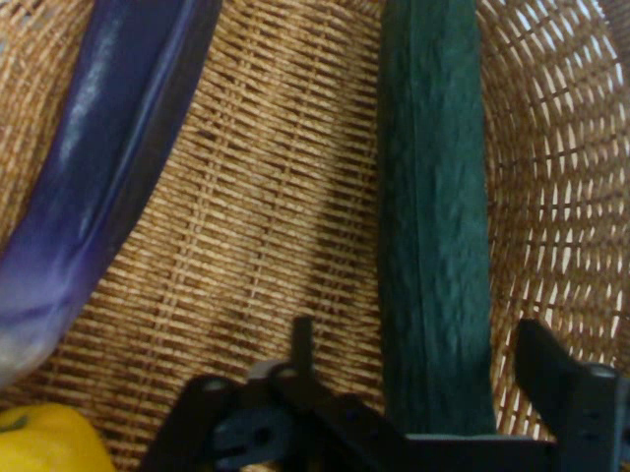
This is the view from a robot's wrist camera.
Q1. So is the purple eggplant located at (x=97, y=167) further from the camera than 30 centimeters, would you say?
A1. No.

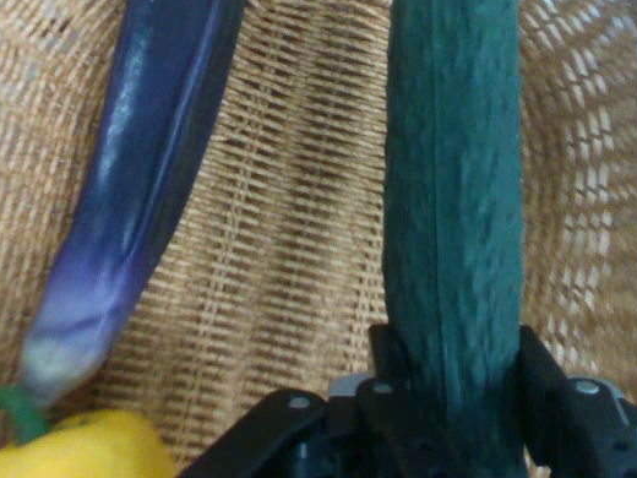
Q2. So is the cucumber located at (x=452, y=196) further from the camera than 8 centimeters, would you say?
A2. Yes.

